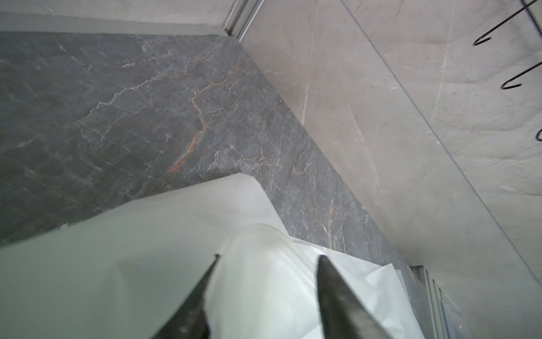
- depth to the spot at pixel column 244, row 62: 38.2 cm
- larger camera distance the spot at pixel column 463, row 294 or the spot at pixel column 443, row 127: the spot at pixel column 463, row 294
- viewer distance to the spot at pixel column 425, row 164: 40.4 cm
- the spot at pixel column 434, row 130 vs the spot at pixel column 238, row 155 closest: the spot at pixel column 238, row 155
- d(the spot at pixel column 463, row 294, the spot at pixel column 443, row 127): 43.7 cm
- measured depth of the spot at pixel column 410, row 141: 39.9 cm
- the spot at pixel column 434, row 130 → the spot at pixel column 425, row 164 length: 7.2 cm
